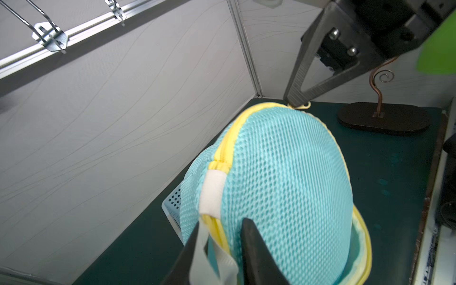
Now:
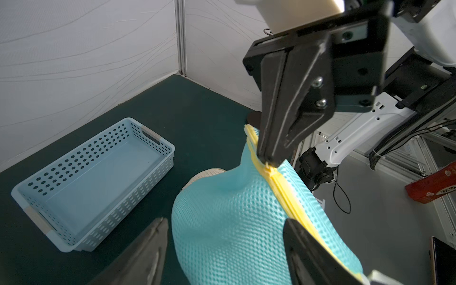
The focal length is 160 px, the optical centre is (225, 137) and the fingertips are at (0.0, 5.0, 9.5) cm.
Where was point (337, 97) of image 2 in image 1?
[381, 43]
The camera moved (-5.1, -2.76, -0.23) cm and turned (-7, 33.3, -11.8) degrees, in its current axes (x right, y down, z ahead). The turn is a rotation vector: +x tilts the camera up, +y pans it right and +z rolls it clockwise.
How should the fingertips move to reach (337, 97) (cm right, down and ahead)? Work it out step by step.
Same point in image 1: (381, 43)
Lens distortion: small
With the camera's turn undone = (381, 43) rotated by (7, -33.3, 11.8) degrees = (273, 67)
Disparity in x = 273 - 337 = -64 px
Pixels from centre = 273 - 225 = 48 px
Depth = (focal length * move right - pixels from centre * move ahead) / disparity = (160 * (-5.1) - 48 * (-0.23)) / (-64) = (-816 - (-11.04)) / (-64) = -804.96 / (-64) = 12.6 cm
Right of the camera ~ 8.9 cm
Down from the camera ~ -3.0 cm
From the fingertips = (right, down, depth) - fingertips = (8.9, -3.0, 12.6) - (0.0, 5.0, 9.5) = (8.9, -8.0, 3.1) cm
Between the fingers? no
